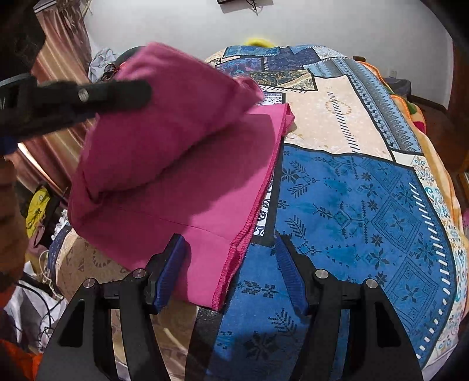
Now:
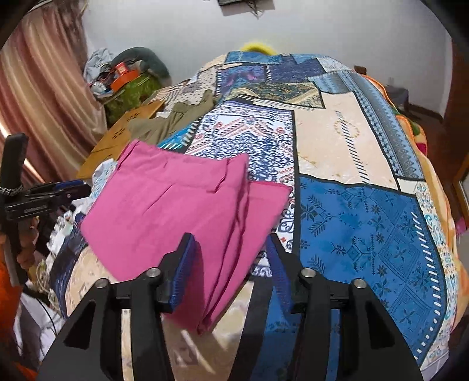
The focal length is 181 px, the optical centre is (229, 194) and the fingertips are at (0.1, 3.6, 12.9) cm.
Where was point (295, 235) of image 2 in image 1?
[274, 195]
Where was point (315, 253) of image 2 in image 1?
[295, 213]
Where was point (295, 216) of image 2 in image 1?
[275, 177]
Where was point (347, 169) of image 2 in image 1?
[336, 142]
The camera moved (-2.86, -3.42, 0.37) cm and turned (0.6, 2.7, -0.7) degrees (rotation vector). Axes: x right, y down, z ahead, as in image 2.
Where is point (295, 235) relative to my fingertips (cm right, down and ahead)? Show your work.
Match in image 1: (274, 195)
Lens distortion: small
Corrected for the turn = (274, 195) rotated by (-0.6, -2.7, 0.7) degrees = (265, 197)
Shift in y = 197 - 235 = -38 px
Pixels from centre = 197 - 194 = 3 px
Depth = (focal length * move down - pixels from centre * move ahead) / shift = (181 * (-3.42) - 3 * 0.37) / (-38) = (-619.02 - 1.11) / (-38) = -620.13 / (-38) = 16.3 cm
Right of the camera ~ 6.4 cm
Down from the camera ~ 4.0 cm
Offset = (right, down, depth) - fingertips = (6.4, 4.0, 16.3) - (0.1, 3.6, 12.9) = (6.3, 0.4, 3.4) cm
Would the fingertips close on that exact spot? no
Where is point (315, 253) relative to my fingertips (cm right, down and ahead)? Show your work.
Match in image 1: (295, 213)
Lens distortion: too large to triangulate
Depth by eye ~ 14.2 cm
Right of the camera ~ 7.7 cm
Down from the camera ~ 5.3 cm
Offset = (right, down, depth) - fingertips = (7.7, 5.3, 14.2) - (0.1, 3.6, 12.9) = (7.6, 1.7, 1.3) cm
Would the fingertips close on that exact spot? no
